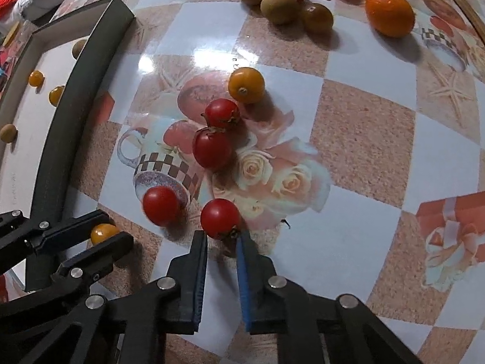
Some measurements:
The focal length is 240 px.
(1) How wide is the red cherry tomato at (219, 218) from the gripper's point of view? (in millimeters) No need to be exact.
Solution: 21 millimetres
